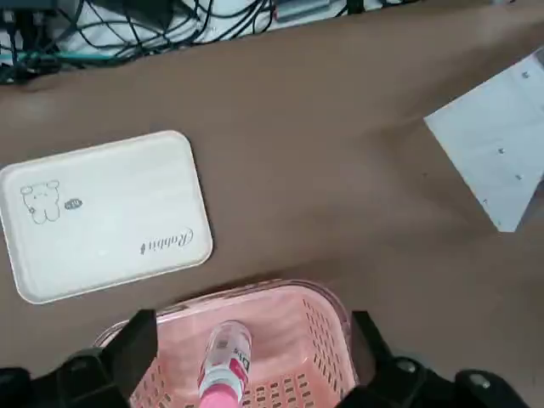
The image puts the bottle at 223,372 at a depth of 36.3 cm.
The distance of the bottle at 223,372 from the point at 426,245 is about 38.8 cm.
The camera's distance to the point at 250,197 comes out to 54.1 cm.
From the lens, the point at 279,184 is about 54.5 cm away.
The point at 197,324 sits 52.5 cm from the camera.
